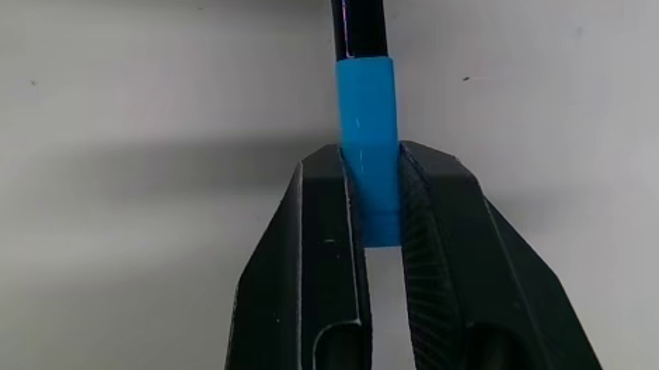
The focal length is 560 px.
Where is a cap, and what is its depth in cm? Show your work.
Location: (365, 121)
Opposite edges: (364, 58), (377, 247)
Span in pixels = √((377 − 364)² + (247 − 58)²) = 189 px
Physical span ≈ 3.2 cm
Depth = focal length × physical span / span in pixels = 560 × 3.2 / 189 = 9.5 cm
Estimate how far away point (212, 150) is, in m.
0.145
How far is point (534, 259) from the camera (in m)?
0.068
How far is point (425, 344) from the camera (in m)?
0.073
